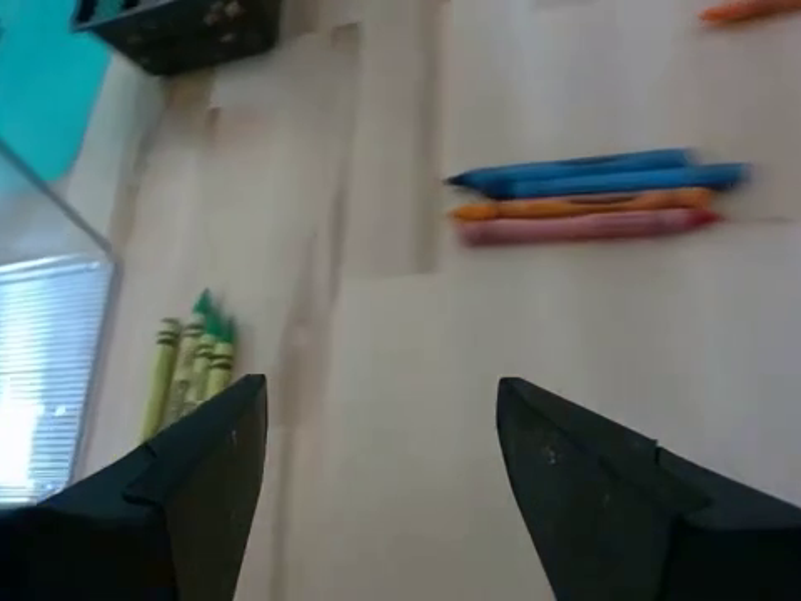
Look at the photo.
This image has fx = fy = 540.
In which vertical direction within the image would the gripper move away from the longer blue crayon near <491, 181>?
down
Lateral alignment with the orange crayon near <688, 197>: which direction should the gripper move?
right
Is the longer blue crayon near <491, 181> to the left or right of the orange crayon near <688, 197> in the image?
left
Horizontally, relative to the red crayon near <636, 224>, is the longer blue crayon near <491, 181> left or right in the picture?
left
